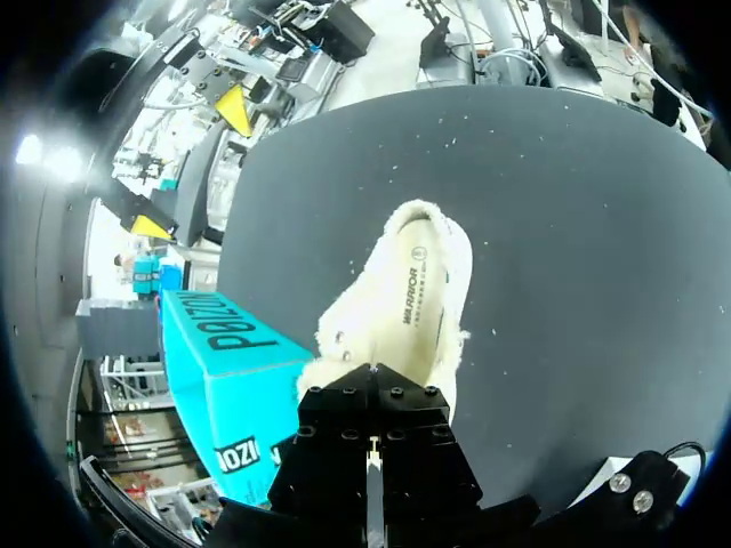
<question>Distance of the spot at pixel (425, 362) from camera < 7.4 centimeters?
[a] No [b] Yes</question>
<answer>[a] No</answer>
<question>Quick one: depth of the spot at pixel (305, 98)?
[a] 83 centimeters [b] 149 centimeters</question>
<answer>[b] 149 centimeters</answer>
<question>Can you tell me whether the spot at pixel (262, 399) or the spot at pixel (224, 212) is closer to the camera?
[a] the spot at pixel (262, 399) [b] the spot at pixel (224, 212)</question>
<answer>[a] the spot at pixel (262, 399)</answer>
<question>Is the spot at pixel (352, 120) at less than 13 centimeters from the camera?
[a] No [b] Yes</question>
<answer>[a] No</answer>
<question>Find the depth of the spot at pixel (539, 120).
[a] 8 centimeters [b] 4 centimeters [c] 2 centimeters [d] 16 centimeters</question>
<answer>[d] 16 centimeters</answer>
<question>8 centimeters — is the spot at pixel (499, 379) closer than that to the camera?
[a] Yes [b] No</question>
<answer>[b] No</answer>
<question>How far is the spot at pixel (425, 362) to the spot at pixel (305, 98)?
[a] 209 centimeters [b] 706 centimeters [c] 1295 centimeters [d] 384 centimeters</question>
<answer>[a] 209 centimeters</answer>
